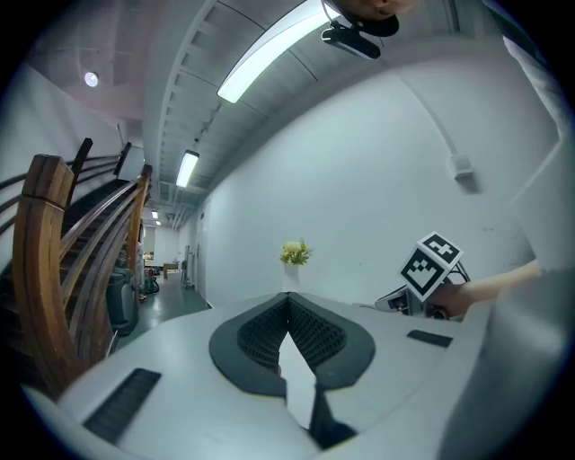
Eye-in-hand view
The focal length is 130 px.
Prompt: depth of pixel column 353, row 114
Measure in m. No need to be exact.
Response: 0.7 meters

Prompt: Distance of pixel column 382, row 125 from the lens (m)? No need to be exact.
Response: 0.5 meters

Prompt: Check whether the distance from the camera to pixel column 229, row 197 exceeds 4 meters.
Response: no

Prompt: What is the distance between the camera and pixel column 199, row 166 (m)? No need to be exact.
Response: 2.4 meters

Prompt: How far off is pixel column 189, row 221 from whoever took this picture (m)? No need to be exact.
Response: 4.3 meters

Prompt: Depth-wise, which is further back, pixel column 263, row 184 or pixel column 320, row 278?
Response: pixel column 263, row 184

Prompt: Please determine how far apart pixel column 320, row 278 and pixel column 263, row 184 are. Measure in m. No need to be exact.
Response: 1.0 meters

